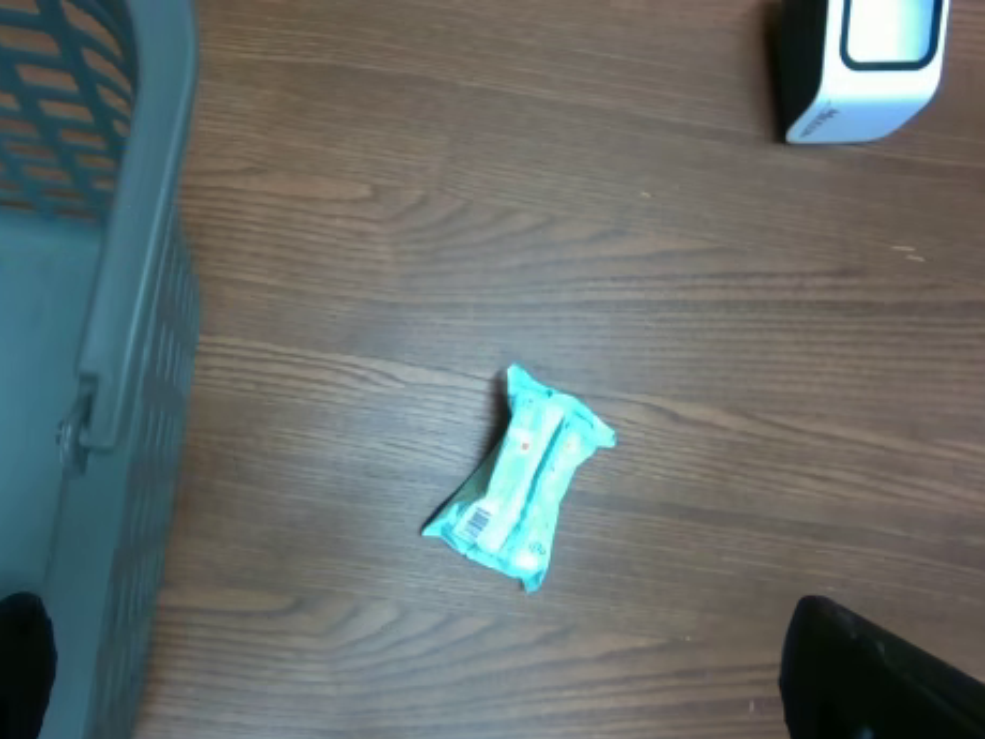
How far left or right of the fingertips is the teal packet? No need to be exact.
6 cm to the right

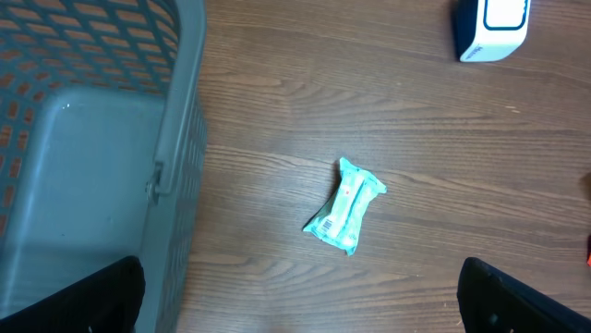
How far left or right of the fingertips is the teal packet? No need to be exact.
6 cm to the right

